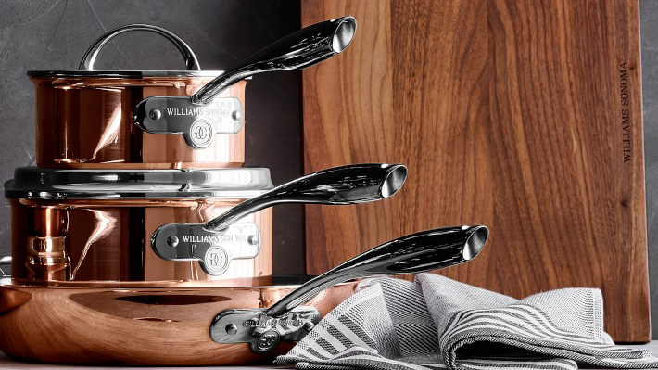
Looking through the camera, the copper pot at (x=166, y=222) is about 105.8 centimetres away.
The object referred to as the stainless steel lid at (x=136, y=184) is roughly 20.0 centimetres long.
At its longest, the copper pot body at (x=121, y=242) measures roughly 19.4 centimetres.
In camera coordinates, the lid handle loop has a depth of 113.2 centimetres.
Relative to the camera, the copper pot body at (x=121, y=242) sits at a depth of 105.5 centimetres.
